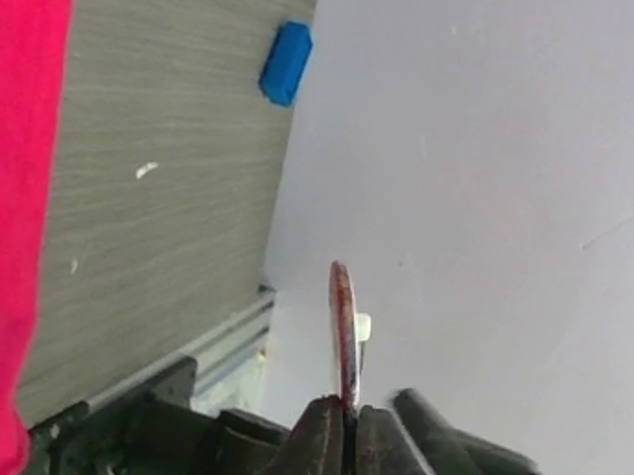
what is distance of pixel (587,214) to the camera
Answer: About 77.2 cm
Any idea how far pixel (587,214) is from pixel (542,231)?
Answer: About 4.5 cm
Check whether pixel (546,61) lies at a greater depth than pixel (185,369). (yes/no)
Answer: Yes
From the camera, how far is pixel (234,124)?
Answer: About 66.6 cm
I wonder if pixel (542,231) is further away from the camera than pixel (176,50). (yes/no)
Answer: Yes
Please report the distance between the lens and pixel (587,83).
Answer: About 75.7 cm
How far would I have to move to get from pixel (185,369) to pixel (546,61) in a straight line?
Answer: About 44.0 cm
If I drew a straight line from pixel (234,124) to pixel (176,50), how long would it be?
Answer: About 13.2 cm
